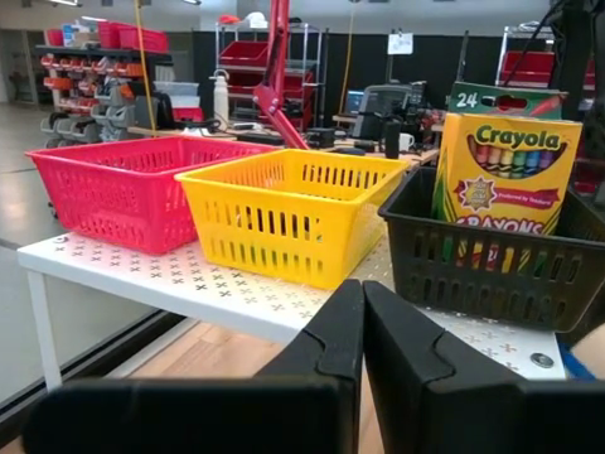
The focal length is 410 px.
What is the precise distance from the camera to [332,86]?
484.7cm

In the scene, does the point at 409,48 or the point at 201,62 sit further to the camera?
the point at 201,62

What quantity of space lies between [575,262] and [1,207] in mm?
3968

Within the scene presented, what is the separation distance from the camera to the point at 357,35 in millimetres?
4610

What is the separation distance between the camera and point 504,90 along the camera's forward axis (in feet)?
0.82

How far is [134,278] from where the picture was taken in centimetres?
24.2

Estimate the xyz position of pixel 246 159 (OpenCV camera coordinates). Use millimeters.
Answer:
(-41, -49, 303)

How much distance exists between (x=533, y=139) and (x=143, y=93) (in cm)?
276.0

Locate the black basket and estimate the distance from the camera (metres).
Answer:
(493, 257), 0.186 metres

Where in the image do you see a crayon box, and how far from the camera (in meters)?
(508, 170), 0.232 meters

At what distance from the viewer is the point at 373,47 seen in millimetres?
4574

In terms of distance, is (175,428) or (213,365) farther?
(213,365)

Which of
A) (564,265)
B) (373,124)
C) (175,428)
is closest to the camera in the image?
(175,428)

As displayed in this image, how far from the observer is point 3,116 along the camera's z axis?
5734 mm

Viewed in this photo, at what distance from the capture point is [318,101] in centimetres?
480.4

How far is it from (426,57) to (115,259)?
15.714ft

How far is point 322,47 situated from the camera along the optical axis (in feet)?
15.64

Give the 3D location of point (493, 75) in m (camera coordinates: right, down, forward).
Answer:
(2.027, -1.612, 4.209)

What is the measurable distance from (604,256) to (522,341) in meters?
0.05
